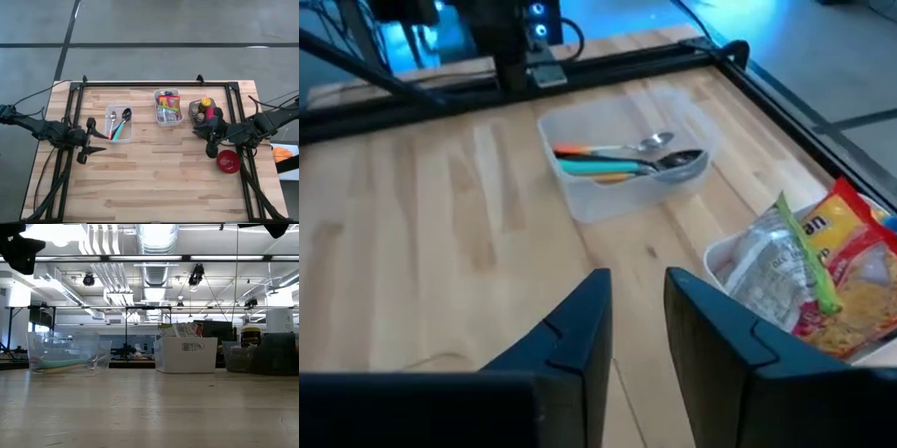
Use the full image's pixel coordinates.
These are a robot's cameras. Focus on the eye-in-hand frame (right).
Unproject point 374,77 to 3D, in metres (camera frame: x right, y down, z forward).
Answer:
(-0.330, -0.217, 0.600)

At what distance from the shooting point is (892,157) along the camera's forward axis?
1.842 metres

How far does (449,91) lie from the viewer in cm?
69.1

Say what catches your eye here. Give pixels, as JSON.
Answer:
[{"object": "clear cutlery bin", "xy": [629, 162]}]

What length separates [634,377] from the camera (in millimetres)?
371

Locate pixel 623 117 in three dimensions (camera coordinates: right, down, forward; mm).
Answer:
(41, -170, 646)

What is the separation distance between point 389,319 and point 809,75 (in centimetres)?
262.8

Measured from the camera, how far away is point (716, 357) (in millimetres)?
69

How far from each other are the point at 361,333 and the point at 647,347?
0.942 feet

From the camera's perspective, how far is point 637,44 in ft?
2.616

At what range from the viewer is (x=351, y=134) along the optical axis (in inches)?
25.45

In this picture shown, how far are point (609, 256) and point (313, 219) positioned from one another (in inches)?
15.22

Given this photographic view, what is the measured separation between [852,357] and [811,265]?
3.77 inches

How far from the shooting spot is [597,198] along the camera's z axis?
0.495m

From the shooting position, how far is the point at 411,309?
1.405ft

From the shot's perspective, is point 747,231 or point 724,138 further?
point 724,138

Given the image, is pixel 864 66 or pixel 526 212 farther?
pixel 864 66

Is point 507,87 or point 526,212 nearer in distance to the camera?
point 526,212
